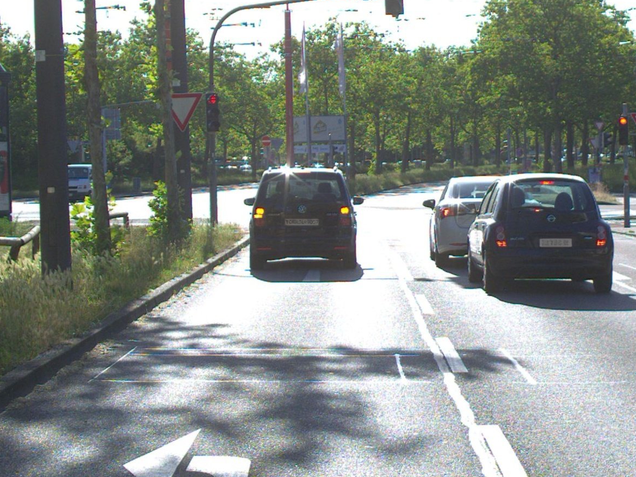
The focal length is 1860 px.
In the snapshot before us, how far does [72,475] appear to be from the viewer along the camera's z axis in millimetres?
9679

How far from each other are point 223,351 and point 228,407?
154 inches

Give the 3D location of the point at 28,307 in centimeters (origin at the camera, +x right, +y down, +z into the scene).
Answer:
(-243, 57, 1573)

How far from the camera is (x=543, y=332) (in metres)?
18.3

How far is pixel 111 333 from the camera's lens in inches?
638

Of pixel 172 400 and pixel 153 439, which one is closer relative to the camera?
pixel 153 439

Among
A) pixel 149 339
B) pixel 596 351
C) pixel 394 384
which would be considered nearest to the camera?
pixel 394 384

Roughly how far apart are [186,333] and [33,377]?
5.20 metres

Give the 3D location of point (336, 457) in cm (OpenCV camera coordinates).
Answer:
(10, 120, 1028)

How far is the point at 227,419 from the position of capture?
467 inches

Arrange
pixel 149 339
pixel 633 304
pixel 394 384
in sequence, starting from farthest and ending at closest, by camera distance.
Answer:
pixel 633 304
pixel 149 339
pixel 394 384

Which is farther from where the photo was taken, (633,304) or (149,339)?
(633,304)

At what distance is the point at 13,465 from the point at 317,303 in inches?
496

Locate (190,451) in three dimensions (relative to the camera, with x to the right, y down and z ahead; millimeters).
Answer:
(-712, 1185, 10473)

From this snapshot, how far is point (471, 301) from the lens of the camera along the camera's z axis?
2312 cm

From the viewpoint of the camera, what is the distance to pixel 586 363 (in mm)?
15389

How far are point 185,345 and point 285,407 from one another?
4.42m

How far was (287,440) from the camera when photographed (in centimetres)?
1095

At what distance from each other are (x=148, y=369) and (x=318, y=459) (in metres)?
4.78

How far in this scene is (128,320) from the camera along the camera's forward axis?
17913 millimetres

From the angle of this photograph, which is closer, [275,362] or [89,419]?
[89,419]

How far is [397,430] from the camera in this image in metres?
11.3

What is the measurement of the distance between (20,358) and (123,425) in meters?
2.56
